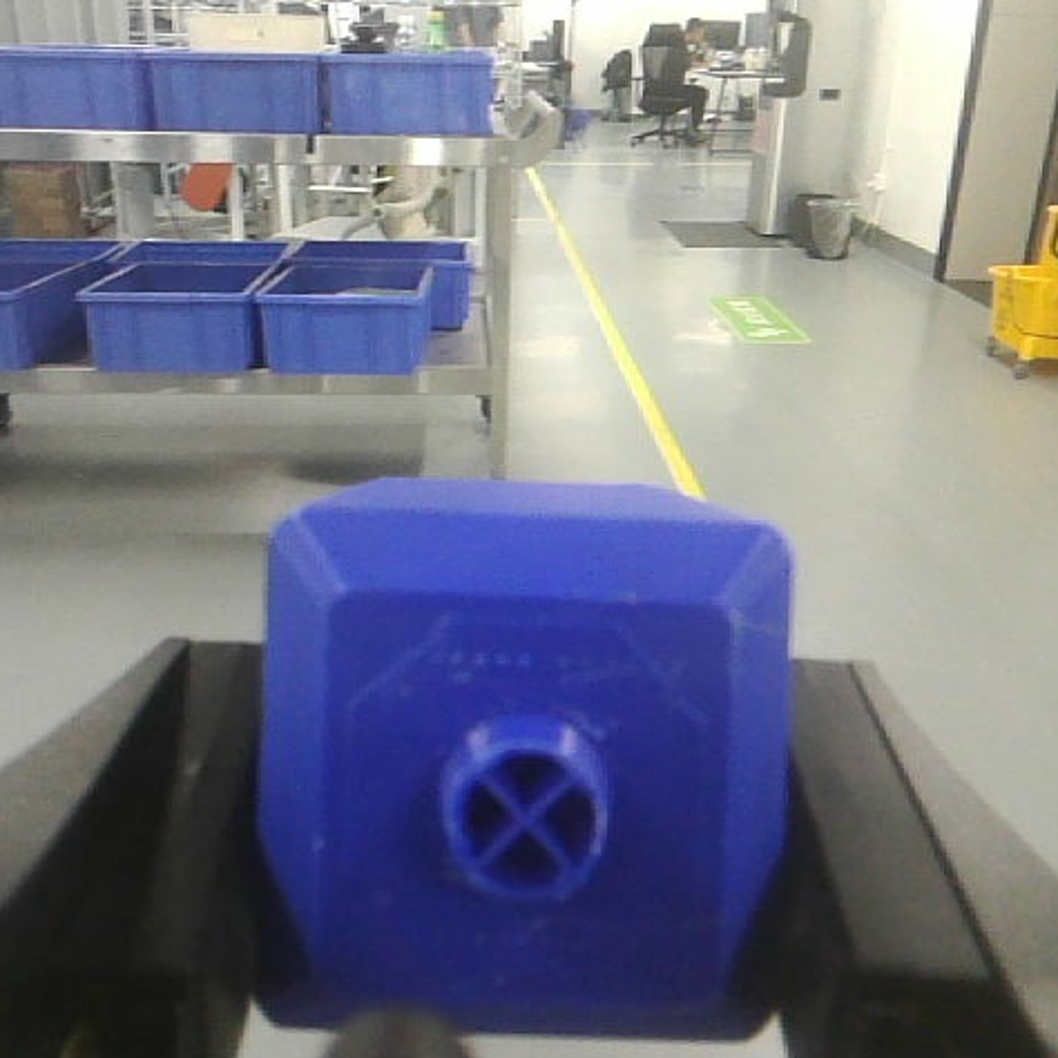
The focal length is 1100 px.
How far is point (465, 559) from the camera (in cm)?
9.0
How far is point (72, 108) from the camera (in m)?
2.296
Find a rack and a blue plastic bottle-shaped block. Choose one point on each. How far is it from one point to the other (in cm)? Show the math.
Rack: pixel (469, 358), depth: about 253.1 cm
Blue plastic bottle-shaped block: pixel (523, 771), depth: about 8.6 cm
Difference across the image: about 32.0 cm
Depth difference = 253.1 - 8.6 = 244.5 cm
Straight-line distance = sqrt(difference across the image^2 + depth difference^2) = sqrt(32.0^2 + 244.5^2) = 246.6 cm
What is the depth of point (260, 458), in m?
2.973
